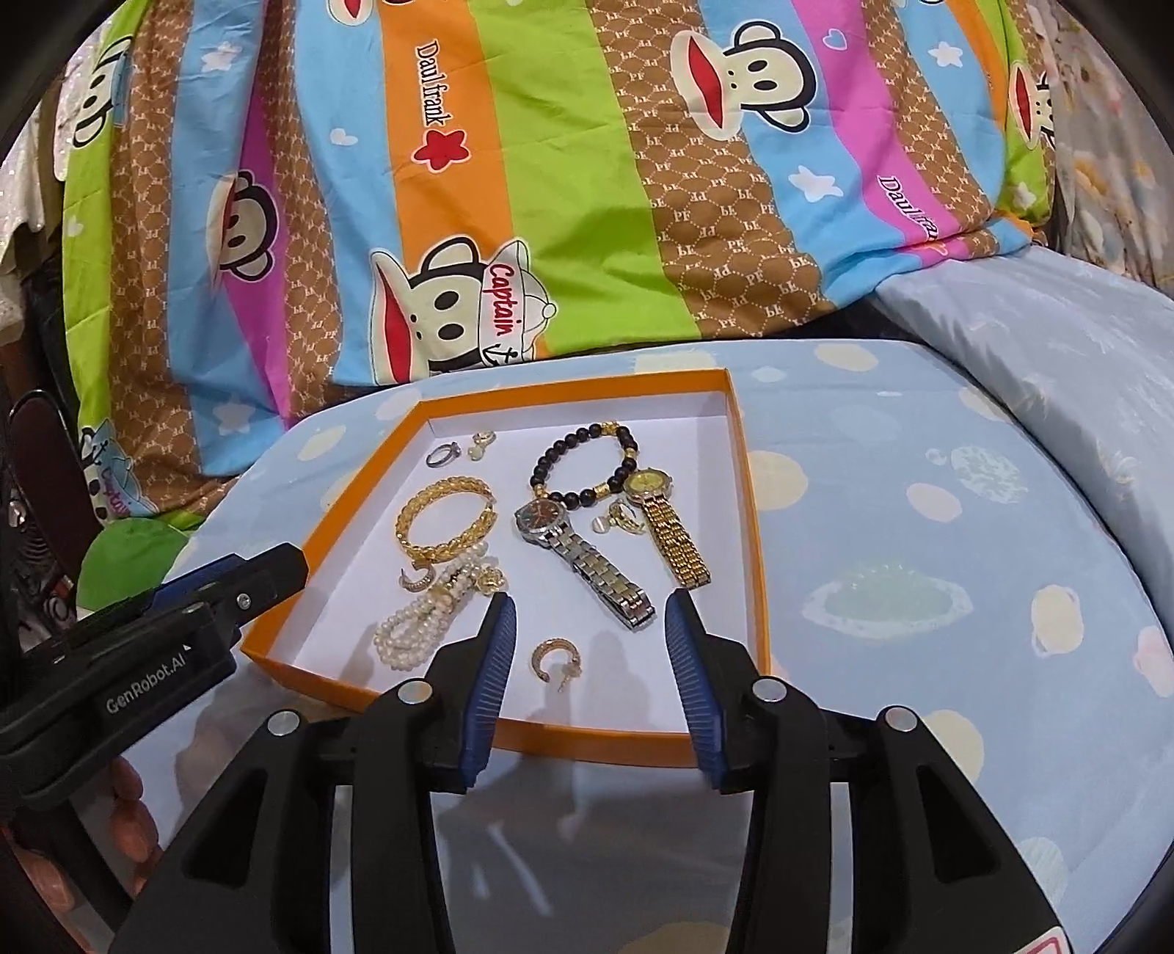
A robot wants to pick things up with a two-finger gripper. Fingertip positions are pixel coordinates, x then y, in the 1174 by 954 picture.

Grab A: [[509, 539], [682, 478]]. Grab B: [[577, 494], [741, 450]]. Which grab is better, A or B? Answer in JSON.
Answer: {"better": "A", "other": "slips"}

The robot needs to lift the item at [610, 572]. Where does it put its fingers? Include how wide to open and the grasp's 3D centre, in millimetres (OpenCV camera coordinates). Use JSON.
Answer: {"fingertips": [[510, 543], [682, 478]], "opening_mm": 90, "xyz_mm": [4, 8, 217]}

